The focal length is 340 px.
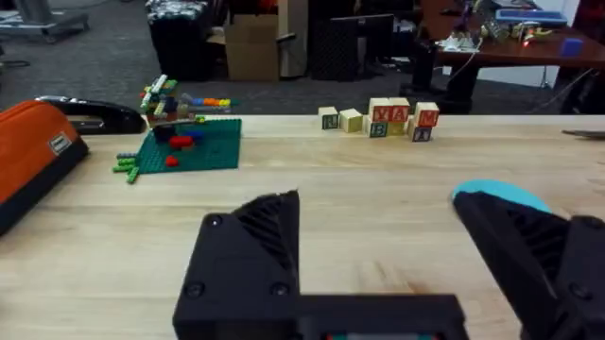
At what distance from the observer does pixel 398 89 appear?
312.0 centimetres

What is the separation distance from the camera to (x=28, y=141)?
1.495 feet

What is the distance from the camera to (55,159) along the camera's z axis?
49.1 cm

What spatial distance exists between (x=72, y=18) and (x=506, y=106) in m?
5.386

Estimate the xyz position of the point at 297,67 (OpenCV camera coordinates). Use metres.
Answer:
(-0.023, -1.016, 3.299)

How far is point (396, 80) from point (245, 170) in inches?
121.59

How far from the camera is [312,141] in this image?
23.15 inches

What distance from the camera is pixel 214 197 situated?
46.6cm

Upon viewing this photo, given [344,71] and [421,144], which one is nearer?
[421,144]

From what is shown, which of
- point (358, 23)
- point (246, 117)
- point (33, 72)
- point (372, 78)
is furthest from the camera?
point (33, 72)

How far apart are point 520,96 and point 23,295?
335.8 centimetres

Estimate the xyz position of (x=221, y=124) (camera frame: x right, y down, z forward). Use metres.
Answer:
(-0.143, -0.091, 0.632)

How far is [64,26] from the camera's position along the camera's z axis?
4.649 meters

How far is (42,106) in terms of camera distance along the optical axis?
0.494 meters

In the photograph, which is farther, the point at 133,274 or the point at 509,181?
the point at 509,181

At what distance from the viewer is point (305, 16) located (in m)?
3.076

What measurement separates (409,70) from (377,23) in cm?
58.1

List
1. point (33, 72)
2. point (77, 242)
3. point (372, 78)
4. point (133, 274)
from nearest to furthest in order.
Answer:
point (133, 274)
point (77, 242)
point (372, 78)
point (33, 72)

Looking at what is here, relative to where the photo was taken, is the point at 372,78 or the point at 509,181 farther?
the point at 372,78

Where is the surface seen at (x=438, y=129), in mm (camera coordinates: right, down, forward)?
(249, -79, 620)

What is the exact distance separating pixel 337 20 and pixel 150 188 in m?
2.901

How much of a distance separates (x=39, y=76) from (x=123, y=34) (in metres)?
1.626

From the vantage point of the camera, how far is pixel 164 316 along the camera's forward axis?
32.4 cm
